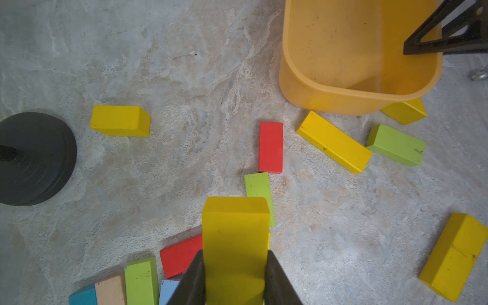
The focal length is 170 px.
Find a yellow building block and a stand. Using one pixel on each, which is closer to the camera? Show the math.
Yellow building block: pixel (234, 233), depth ≈ 7.7 cm
Stand: pixel (38, 157), depth ≈ 20.2 cm
Depths: 7.7 < 20.2
Closer to the camera: yellow building block
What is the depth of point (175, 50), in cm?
24.0
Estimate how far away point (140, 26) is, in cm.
24.5
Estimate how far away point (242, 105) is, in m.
0.23
